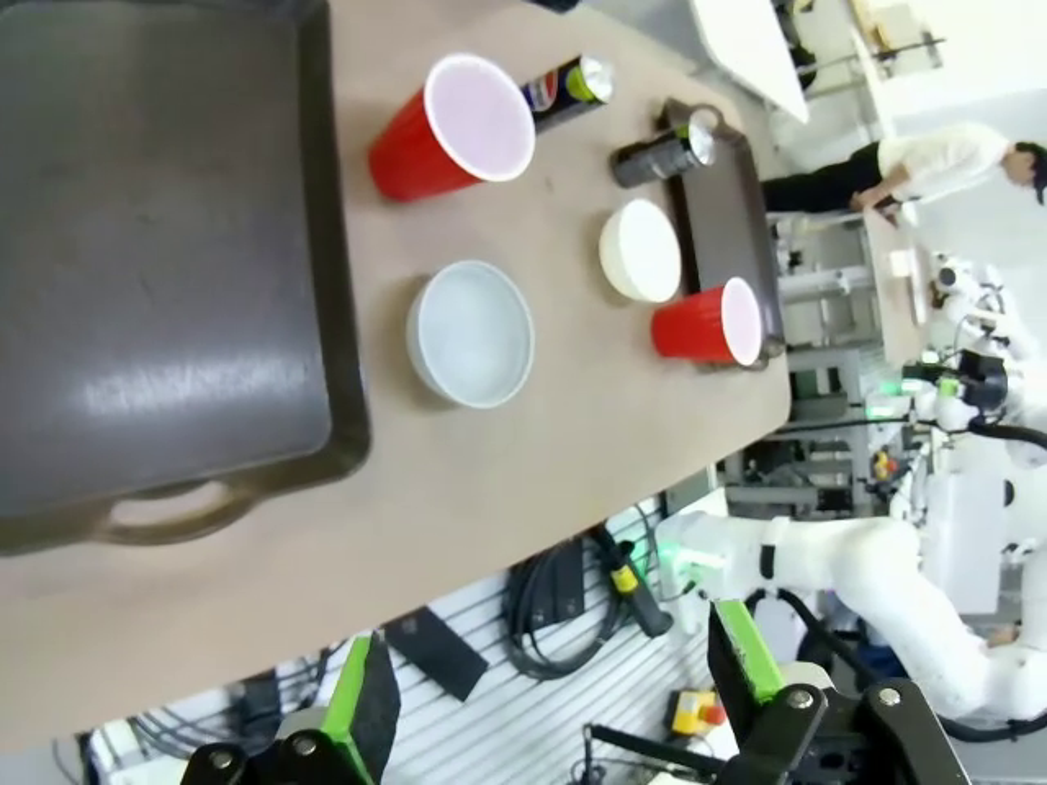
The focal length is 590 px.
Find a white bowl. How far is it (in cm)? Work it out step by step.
Location: (473, 332)
Edge pixels: (470, 260), (470, 406)
Size in the image = 406 − 260 = 146 px
Actual size ≈ 12.2 cm
Distance = focal length × actual size ÷ size in the image = 590 × 12.2 ÷ 146 = 49.3 cm
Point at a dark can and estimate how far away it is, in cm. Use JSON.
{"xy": [568, 87], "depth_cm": 47.9}
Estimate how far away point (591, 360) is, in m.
0.662
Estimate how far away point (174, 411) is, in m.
0.346
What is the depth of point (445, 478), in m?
0.523
